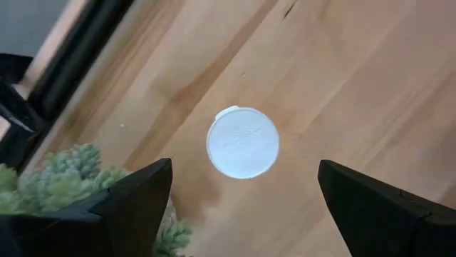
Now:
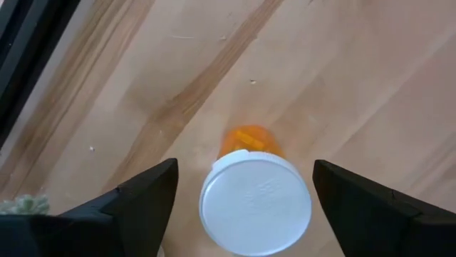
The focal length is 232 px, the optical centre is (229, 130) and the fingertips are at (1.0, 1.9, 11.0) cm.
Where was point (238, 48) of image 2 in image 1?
[235, 48]
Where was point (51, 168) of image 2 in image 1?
[90, 140]
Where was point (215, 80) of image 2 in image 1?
[217, 72]
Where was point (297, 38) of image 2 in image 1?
[276, 42]
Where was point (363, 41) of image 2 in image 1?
[321, 45]
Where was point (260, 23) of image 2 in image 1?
[251, 31]
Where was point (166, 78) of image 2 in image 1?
[182, 71]
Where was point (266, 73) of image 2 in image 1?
[254, 68]
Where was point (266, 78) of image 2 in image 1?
[253, 71]
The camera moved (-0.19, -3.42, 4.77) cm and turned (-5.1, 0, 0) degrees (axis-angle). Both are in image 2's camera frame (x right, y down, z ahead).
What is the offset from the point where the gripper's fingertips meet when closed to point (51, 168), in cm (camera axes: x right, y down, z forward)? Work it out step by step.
Match in image 1: (90, 140)
Lens distortion: small
Without the rotation = (90, 140) rotated by (5.1, 0, 0) degrees = (90, 119)
Disparity in y = 119 - 168 = -49 px
Pixels from centre = 119 - 130 = -11 px
Depth = (focal length * move down - pixels from centre * move ahead) / disparity = (232 * (-3.42) - (-11) * 4.77) / (-49) = (-793.44 - (-52.47)) / (-49) = -740.97 / (-49) = 15.1 cm
Right of the camera: about -11.8 cm
Down from the camera: about 2.5 cm
Offset = (right, down, depth) - fingertips = (-11.8, 2.5, 15.1) - (1.0, 1.9, 11.0) = (-12.8, 0.6, 4.1) cm
Between the fingers? no
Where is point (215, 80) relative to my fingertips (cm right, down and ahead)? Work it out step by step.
Match in image 1: (217, 72)
Lens distortion: small
Without the rotation = (217, 72) rotated by (5.1, 0, 0) degrees = (217, 49)
Disparity in y = 49 - 80 = -31 px
Pixels from centre = 49 - 130 = -81 px
Depth = (focal length * move down - pixels from centre * move ahead) / disparity = (232 * (-3.42) - (-81) * 4.77) / (-31) = (-793.44 - (-386.37)) / (-31) = -407.07 / (-31) = 13.1 cm
Right of the camera = (x - centre x) * depth / focal length = (215 - 229) * 13.1 / 232 = -0.8 cm
Down from the camera = (y - centre y) * depth / focal length = (80 - 130) * 13.1 / 232 = -2.8 cm
Offset = (right, down, depth) - fingertips = (-0.8, -2.8, 13.1) - (1.0, 1.9, 11.0) = (-1.8, -4.7, 2.1) cm
Between the fingers? no
